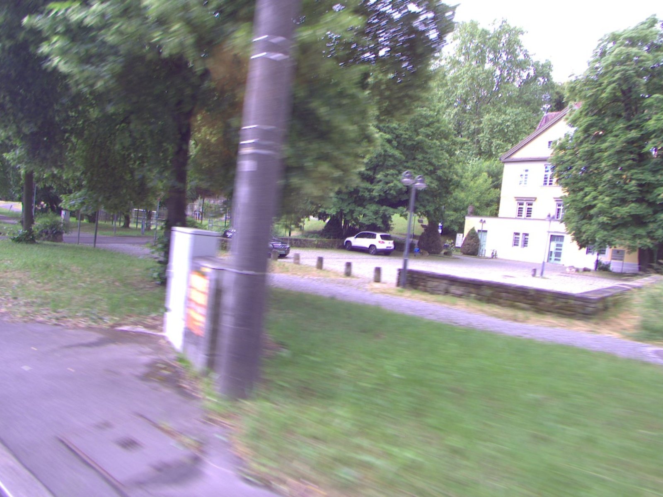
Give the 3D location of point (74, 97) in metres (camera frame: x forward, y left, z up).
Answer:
(6.27, 3.75, 2.12)

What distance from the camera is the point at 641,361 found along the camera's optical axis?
6.18 meters

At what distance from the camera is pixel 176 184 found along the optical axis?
854cm

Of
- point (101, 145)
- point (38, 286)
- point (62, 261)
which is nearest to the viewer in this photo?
point (38, 286)

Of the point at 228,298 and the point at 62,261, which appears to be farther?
the point at 62,261

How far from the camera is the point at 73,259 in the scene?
41.2 ft

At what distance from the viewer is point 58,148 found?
9.31 m

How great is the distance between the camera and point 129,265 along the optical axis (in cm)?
1274

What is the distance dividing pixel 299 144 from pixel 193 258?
1793mm

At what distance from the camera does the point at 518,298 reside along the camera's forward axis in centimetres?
1093

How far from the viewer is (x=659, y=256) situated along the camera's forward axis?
30.7 meters

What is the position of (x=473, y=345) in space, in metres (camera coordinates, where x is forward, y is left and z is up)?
(5.84, -2.07, -1.37)

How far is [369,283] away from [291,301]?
6245mm

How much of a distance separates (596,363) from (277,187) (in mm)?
5122

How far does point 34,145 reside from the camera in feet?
29.3

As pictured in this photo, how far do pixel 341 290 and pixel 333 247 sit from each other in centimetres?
2014

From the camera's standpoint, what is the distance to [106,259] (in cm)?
1404

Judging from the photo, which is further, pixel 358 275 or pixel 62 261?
pixel 358 275

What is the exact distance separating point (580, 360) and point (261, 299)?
507 cm

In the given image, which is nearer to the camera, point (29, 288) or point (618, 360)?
point (618, 360)

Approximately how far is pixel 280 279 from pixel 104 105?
8288 mm

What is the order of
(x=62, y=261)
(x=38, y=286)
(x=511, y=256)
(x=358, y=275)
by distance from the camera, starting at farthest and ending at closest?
(x=511, y=256) → (x=358, y=275) → (x=62, y=261) → (x=38, y=286)

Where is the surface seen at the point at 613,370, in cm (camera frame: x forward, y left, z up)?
(505, -365, -152)
